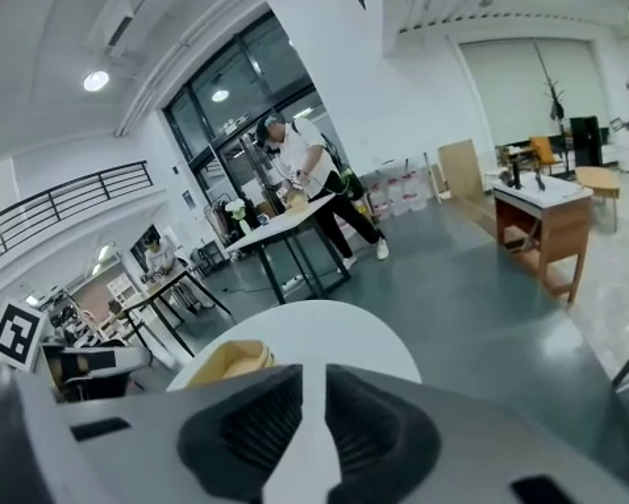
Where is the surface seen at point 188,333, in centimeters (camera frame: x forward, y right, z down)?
(217.7, -161.2, 102.2)

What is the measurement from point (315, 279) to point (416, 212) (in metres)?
2.007

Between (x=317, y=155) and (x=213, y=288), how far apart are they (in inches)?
120.44

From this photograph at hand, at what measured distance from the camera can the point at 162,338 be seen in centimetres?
239.5

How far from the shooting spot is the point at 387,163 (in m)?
2.668

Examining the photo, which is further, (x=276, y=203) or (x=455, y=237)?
(x=276, y=203)

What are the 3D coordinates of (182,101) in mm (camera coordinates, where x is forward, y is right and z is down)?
(3625, -3110, -3598)

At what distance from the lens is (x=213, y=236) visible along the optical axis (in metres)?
4.539

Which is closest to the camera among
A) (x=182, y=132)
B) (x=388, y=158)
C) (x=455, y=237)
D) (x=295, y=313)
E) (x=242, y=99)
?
(x=295, y=313)

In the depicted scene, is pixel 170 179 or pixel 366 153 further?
pixel 170 179

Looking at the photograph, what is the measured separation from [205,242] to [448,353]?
522.2 cm

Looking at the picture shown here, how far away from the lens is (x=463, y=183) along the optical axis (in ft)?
8.859

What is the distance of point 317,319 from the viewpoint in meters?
0.384

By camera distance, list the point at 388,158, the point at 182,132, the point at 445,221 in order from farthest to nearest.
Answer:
the point at 182,132 > the point at 388,158 > the point at 445,221

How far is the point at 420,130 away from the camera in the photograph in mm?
2626

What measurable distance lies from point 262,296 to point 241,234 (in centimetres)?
250.0

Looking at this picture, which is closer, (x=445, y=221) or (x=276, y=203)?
(x=445, y=221)

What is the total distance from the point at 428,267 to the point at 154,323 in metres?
4.741

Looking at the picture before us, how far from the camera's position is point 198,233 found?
4628 millimetres

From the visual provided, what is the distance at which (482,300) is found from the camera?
0.918 metres

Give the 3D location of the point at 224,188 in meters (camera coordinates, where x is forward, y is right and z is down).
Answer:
(4.249, -2.047, -1.457)

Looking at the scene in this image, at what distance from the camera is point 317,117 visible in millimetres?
3202

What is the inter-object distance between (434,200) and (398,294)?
6.978 ft
